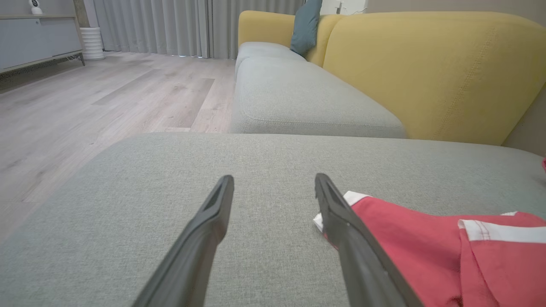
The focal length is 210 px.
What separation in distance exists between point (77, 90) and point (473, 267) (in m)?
2.35

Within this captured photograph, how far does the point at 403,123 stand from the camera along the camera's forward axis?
743 millimetres

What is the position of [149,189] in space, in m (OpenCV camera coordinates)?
(-0.160, 0.035, 0.267)

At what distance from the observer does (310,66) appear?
51.08 inches

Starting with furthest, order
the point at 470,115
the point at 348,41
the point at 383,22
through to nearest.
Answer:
the point at 348,41, the point at 383,22, the point at 470,115

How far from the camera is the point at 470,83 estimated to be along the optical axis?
548mm

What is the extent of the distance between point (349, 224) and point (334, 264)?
0.498 ft

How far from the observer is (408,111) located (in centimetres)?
72.3

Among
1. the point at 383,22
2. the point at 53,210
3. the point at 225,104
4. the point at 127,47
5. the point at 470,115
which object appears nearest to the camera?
the point at 53,210

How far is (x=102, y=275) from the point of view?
17.6 cm

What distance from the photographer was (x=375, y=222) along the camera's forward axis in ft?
0.72

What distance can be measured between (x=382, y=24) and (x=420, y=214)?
100.9 centimetres

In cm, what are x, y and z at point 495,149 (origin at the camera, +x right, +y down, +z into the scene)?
(56.2, -3.5, 49.8)

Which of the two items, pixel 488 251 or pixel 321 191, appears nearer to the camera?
pixel 321 191

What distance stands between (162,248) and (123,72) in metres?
2.70

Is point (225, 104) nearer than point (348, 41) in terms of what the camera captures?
No

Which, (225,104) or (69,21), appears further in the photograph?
(69,21)

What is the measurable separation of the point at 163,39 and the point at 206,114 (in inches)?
105.38

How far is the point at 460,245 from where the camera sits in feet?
0.60

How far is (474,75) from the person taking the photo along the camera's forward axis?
1.765 feet

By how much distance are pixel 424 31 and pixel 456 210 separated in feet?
2.30

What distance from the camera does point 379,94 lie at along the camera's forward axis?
87.9 cm

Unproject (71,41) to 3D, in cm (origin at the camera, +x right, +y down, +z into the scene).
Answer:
(-214.3, -129.3, 206.5)
